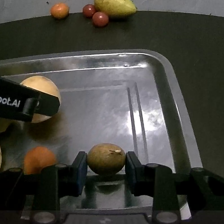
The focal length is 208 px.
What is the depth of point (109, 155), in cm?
13.1
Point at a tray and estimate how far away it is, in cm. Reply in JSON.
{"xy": [183, 108], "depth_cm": 18.6}
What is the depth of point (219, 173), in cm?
15.9
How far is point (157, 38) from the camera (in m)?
0.29
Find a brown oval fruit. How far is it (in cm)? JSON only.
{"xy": [105, 158], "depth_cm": 13.0}
